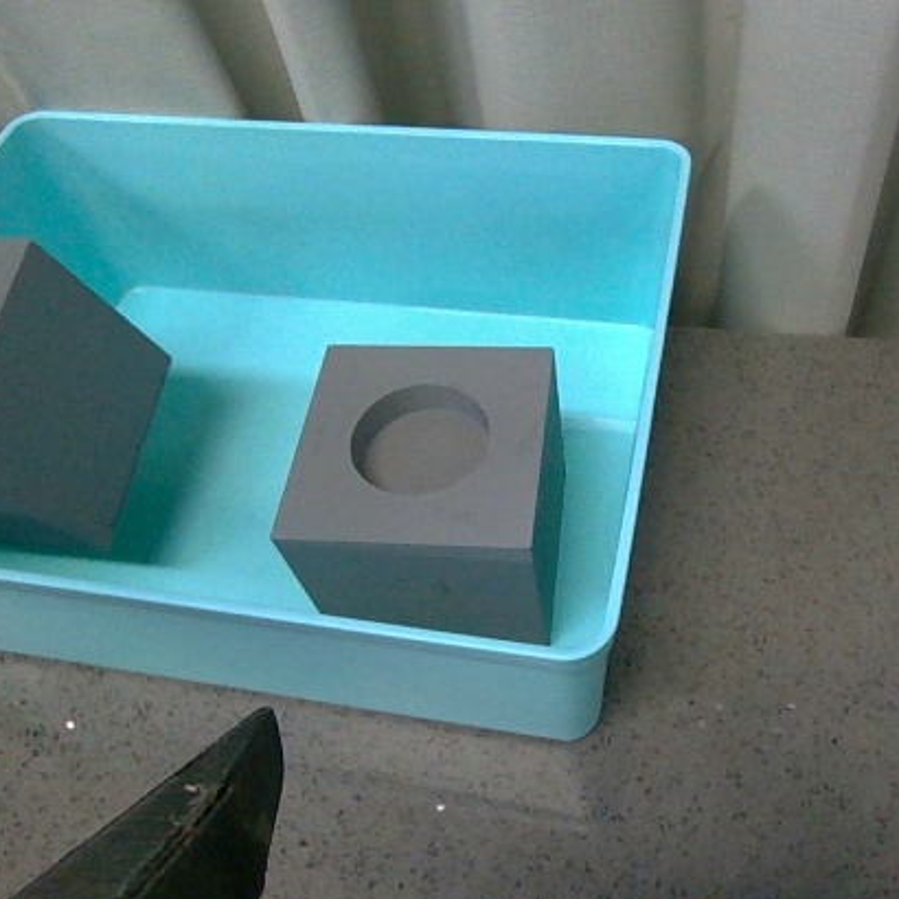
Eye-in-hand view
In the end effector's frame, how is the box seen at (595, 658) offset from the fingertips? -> 0.2 inches to the right, 3.3 inches down, 4.8 inches forward
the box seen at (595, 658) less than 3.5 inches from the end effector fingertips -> no
